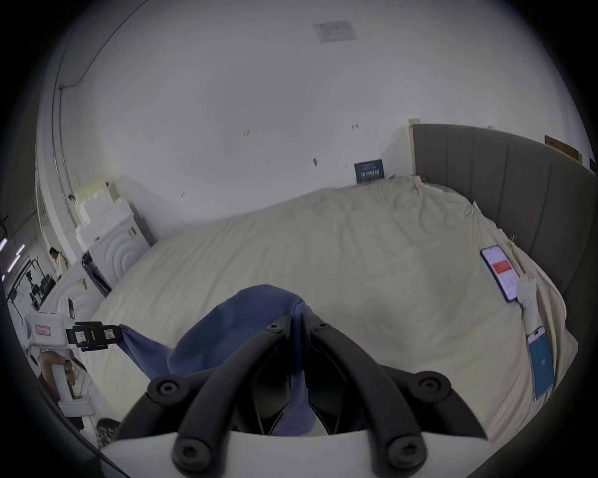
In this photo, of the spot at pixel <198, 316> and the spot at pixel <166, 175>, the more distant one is the spot at pixel <166, 175>.
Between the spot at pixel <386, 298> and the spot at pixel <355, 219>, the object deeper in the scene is the spot at pixel <355, 219>.
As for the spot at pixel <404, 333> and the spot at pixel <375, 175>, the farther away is the spot at pixel <375, 175>.
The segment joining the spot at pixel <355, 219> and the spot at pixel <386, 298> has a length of 13.7 inches.
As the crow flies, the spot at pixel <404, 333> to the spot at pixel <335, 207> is 23.0 inches.
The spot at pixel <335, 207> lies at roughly 29.5 inches from the camera.
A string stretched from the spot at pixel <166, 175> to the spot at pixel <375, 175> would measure 57.7 inches.
